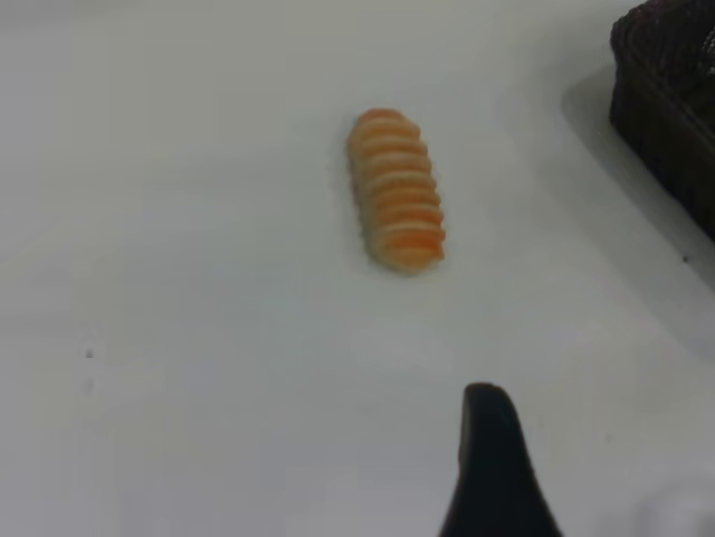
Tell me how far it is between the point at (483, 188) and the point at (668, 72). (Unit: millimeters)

209 mm.

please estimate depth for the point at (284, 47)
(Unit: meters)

0.620 m.

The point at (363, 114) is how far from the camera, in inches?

22.3 in.

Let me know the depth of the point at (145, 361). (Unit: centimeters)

48.2 cm.

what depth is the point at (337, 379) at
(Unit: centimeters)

49.5 cm.

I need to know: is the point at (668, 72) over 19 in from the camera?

Yes.

